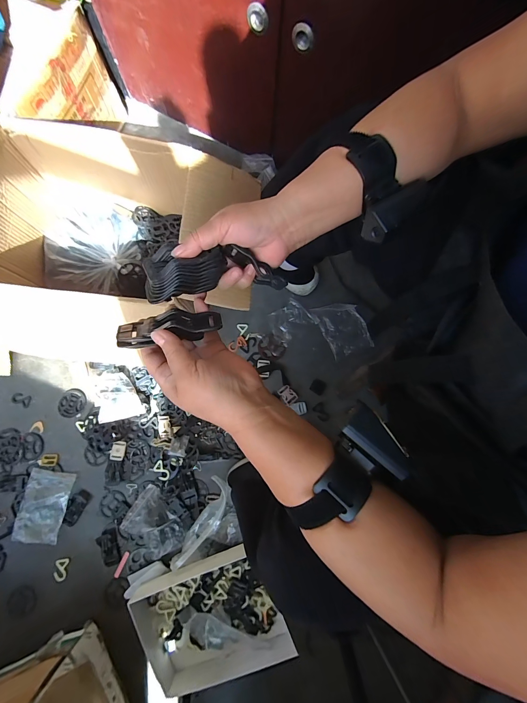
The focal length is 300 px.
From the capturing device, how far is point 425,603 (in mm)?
201

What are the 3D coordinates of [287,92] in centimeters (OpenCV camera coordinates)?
(4.8, -52.1, 59.3)

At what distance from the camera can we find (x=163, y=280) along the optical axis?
277 mm

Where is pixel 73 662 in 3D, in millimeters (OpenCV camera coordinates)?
(-344, 564, 536)

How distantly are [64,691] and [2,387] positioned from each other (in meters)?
0.619

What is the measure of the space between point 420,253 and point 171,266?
0.319 m

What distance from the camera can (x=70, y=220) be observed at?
687mm

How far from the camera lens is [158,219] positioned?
0.711 metres

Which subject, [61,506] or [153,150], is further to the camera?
[61,506]

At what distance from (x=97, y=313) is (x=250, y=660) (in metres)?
0.714

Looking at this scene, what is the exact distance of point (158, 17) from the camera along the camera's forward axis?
1.876ft

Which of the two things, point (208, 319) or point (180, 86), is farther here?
point (180, 86)

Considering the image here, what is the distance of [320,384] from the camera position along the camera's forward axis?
2.385 feet

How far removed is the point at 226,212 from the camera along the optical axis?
27.2cm

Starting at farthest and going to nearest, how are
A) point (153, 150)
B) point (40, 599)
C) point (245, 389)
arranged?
point (40, 599), point (153, 150), point (245, 389)

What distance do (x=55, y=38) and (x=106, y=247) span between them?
0.438 metres

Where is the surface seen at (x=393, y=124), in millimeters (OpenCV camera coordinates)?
(118, -205, 267)

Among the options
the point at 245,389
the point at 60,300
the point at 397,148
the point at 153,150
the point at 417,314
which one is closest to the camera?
the point at 245,389

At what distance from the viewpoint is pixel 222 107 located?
0.677m

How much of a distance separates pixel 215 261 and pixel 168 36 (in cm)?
64.2

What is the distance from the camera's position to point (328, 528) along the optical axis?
22.2cm

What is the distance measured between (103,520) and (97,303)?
49.7 centimetres

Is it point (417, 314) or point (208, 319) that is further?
point (417, 314)
